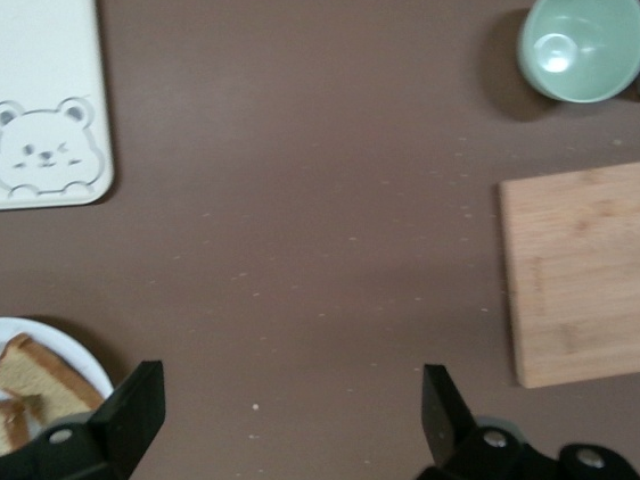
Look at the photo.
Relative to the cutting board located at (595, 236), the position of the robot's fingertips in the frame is lower.
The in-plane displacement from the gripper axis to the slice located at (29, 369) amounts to 29.3 cm left and 13.2 cm down.
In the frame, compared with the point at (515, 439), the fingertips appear higher.
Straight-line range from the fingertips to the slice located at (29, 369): 42.4 cm.
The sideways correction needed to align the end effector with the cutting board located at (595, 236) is 31.0 cm right.
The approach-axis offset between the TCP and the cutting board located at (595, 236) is 31.8 cm.
